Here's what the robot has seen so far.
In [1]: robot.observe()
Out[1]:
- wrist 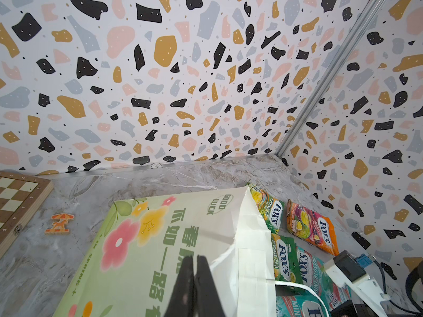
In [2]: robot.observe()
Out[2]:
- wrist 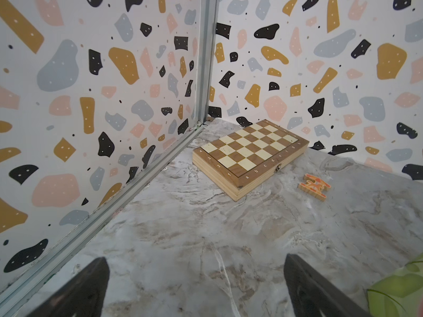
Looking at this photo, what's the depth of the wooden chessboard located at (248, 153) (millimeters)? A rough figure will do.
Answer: 357 mm
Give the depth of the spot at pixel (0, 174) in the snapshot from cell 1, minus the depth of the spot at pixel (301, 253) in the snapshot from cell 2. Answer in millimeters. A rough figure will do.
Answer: 136 mm
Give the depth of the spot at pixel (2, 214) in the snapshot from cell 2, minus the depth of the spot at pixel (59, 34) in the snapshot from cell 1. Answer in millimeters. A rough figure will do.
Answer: -142 mm
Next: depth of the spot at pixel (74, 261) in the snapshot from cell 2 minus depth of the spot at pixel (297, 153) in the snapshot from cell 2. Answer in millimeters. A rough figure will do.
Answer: -204 mm
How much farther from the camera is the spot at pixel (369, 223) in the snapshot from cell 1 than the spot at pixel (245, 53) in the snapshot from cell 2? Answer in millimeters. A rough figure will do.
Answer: 205 mm
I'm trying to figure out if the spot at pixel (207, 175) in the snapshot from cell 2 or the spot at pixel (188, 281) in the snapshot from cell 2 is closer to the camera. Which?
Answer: the spot at pixel (188, 281) in the snapshot from cell 2
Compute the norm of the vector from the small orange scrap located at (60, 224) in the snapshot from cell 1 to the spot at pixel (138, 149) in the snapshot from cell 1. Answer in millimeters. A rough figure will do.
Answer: 276 mm
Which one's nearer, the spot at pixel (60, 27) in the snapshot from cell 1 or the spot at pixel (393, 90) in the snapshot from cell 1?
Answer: the spot at pixel (60, 27) in the snapshot from cell 1
